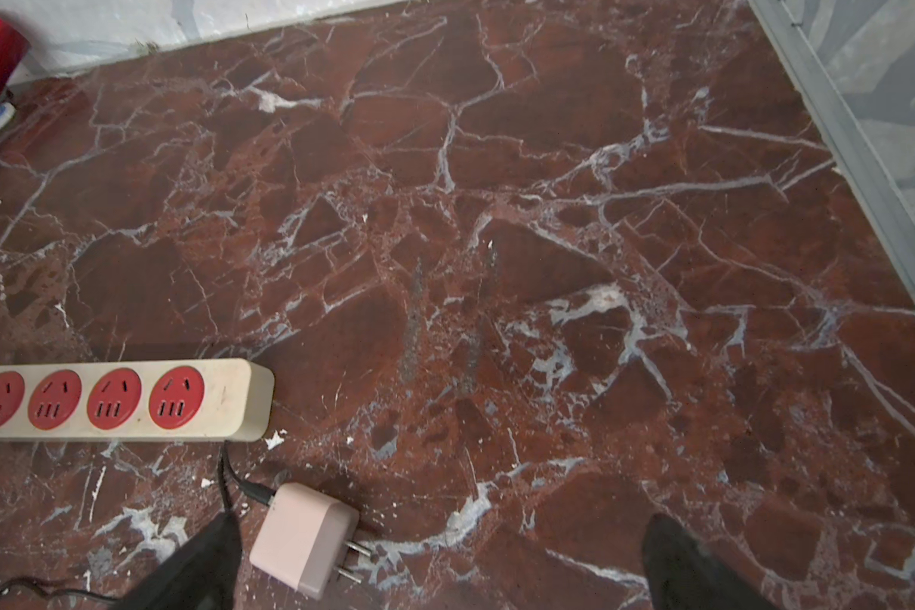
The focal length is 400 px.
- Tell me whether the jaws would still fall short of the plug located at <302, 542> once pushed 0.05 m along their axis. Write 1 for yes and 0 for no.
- 1
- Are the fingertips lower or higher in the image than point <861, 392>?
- lower
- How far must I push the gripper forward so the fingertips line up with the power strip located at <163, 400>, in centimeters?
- 14 cm
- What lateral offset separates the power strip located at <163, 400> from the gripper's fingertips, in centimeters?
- left by 18 cm
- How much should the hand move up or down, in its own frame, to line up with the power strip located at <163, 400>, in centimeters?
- down by 8 cm
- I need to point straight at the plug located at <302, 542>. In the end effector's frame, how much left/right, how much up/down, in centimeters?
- left by 8 cm, down by 12 cm
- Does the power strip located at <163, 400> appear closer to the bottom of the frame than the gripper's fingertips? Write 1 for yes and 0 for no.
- 0
